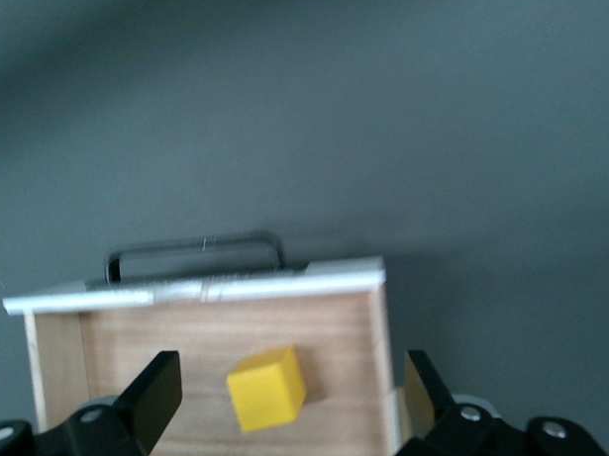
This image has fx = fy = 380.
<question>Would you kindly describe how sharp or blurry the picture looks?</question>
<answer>The picture looks soft and slightly blurry overall.</answer>
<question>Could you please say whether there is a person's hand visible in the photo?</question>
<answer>No, there isn't</answer>
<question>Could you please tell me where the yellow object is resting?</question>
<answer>Inside the open wooden drawer</answer>
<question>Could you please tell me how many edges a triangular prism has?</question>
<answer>A triangular prism has nine edges.</answer>
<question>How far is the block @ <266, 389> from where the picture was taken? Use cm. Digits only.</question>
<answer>31.3</answer>
